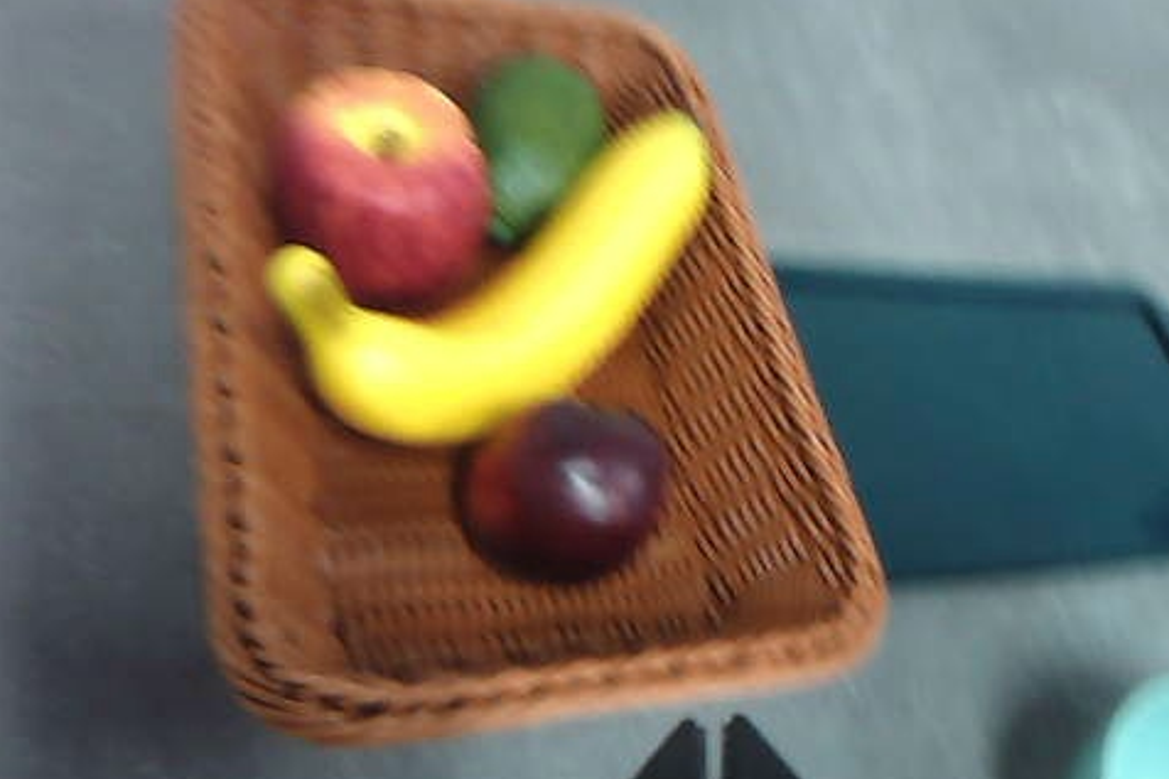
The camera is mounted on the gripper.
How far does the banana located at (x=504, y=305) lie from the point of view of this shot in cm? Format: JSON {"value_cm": 37.5}
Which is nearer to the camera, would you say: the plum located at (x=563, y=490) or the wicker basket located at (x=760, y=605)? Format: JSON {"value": "plum"}
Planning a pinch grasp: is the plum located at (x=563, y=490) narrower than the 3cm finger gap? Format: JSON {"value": false}
